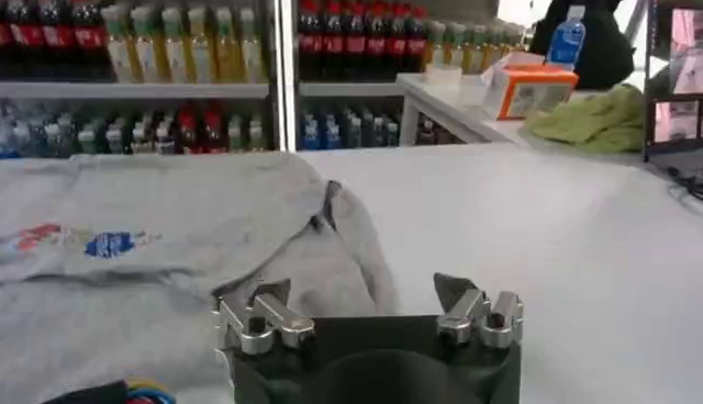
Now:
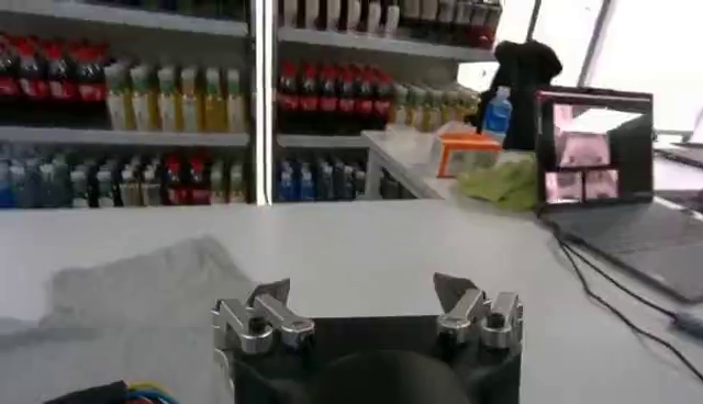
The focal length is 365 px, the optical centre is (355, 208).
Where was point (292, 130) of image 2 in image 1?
[316, 77]
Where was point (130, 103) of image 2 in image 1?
[134, 50]
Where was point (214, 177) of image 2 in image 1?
[232, 133]
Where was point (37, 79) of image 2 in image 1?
[29, 24]
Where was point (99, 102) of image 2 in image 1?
[99, 50]
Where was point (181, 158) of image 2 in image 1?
[196, 114]
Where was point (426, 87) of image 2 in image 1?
[466, 22]
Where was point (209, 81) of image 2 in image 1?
[220, 22]
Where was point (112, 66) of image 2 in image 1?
[111, 7]
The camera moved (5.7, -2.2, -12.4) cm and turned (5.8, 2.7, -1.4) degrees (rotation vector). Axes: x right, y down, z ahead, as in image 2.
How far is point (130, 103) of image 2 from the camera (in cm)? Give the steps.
Same point in image 1: (134, 50)
Lens distortion: small
With the camera's turn undone = (134, 50) rotated by (-5.8, -2.7, 1.4) degrees = (123, 83)
Shift in y = 83 - 103 = -20 px
Pixels from centre = 83 - 208 = -125 px
Depth = (focal length * move down - pixels from centre * move ahead) / shift = (365 * (-2.2) - (-125) * (-12.4)) / (-20) = (-803 - 1550) / (-20) = -2353 / (-20) = 117.7 cm
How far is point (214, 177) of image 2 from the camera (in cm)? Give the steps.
Same point in image 1: (232, 133)
Lens distortion: small
With the camera's turn undone = (232, 133) rotated by (-5.8, -2.7, 1.4) degrees = (216, 167)
Shift in y = 167 - 177 = -10 px
Pixels from centre = 167 - 208 = -41 px
Depth = (focal length * move down - pixels from centre * move ahead) / shift = (365 * (-2.2) - (-41) * (-12.4)) / (-10) = (-803 - 508.4) / (-10) = -1311.4 / (-10) = 131.1 cm
